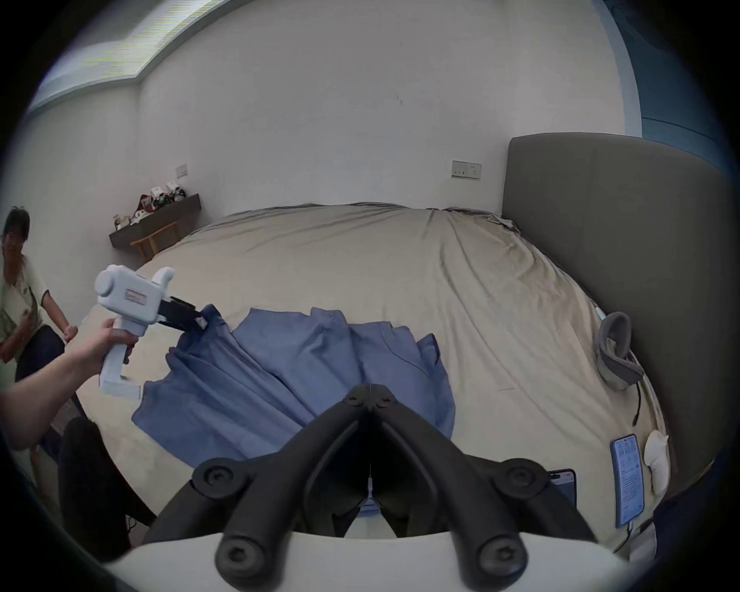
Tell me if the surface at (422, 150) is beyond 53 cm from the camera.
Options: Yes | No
Yes
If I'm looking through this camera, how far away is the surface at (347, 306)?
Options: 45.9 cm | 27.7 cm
45.9 cm
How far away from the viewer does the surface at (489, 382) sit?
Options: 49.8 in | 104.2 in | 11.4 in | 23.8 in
11.4 in
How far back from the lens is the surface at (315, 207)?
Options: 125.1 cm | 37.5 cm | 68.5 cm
125.1 cm
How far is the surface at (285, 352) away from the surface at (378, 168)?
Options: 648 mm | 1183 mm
1183 mm
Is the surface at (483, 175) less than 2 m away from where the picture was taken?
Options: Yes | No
Yes
